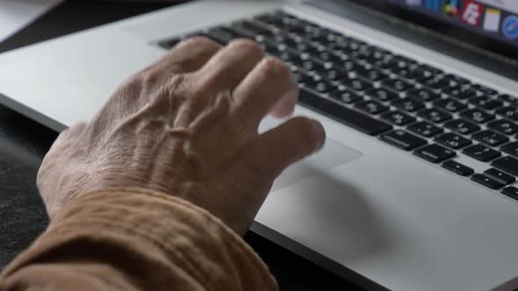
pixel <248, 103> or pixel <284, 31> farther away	pixel <284, 31>
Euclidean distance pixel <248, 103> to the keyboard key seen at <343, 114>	69 millimetres
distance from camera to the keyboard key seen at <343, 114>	622 millimetres
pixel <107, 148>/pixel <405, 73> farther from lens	pixel <405, 73>
